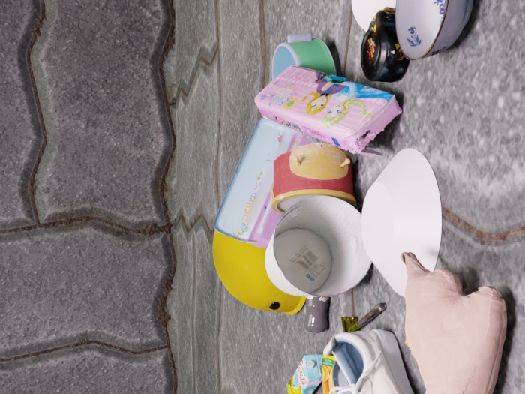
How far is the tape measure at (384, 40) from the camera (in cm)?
81.0
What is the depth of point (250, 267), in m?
1.17
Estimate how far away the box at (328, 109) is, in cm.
89.9
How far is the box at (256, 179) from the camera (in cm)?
114.3
